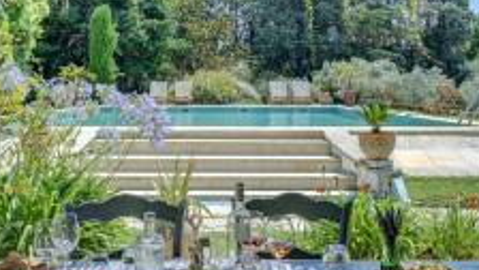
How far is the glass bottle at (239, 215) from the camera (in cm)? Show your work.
Opposite edges: (237, 182), (241, 254)
Actual span ≈ 25.1 cm
Span in pixels = √((241 − 237)² + (254 − 182)²) = 72 px
Focal length ≈ 810 px
Distance from the camera = focal length × actual span / span in pixels = 810 × 25.1 / 72 = 282.4 cm
